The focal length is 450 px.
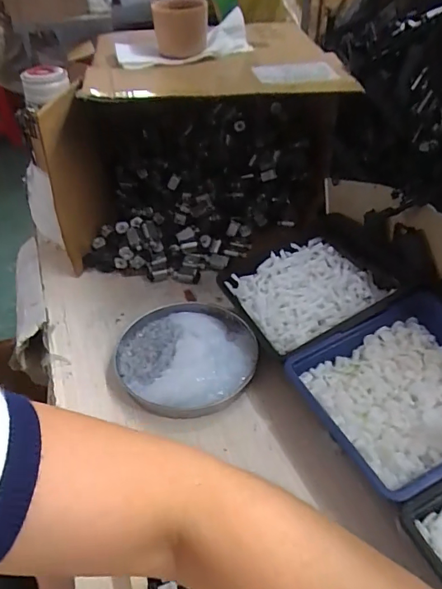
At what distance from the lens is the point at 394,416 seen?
37.3 centimetres

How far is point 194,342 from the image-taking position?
1.543 feet

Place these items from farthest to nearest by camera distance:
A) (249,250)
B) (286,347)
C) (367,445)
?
(249,250)
(286,347)
(367,445)

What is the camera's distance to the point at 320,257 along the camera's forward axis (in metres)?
0.50

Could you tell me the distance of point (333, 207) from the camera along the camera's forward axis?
0.52 metres

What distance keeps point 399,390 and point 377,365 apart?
0.03m

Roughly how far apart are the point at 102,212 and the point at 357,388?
47.2 centimetres

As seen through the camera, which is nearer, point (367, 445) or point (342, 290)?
point (367, 445)

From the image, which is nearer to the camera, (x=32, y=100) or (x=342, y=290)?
(x=342, y=290)

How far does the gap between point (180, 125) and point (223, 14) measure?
20.7 centimetres

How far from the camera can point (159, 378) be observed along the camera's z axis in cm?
44.4

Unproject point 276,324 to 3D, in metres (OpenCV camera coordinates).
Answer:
(0.056, 0.030, 0.450)

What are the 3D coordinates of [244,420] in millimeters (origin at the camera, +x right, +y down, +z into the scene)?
(22, 118, 418)

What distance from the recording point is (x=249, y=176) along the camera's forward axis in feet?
2.25

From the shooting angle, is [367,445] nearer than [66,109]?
Yes

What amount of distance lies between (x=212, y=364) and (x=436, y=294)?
22.5 centimetres

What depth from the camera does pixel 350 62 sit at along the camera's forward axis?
48.5 centimetres

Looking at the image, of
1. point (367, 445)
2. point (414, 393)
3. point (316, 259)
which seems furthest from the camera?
point (316, 259)

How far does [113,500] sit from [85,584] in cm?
17.5

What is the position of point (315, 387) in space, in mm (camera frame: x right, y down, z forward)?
(84, 83, 395)

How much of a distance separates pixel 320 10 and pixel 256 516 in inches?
27.35

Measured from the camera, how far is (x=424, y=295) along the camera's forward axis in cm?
42.9

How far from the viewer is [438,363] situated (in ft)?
1.31
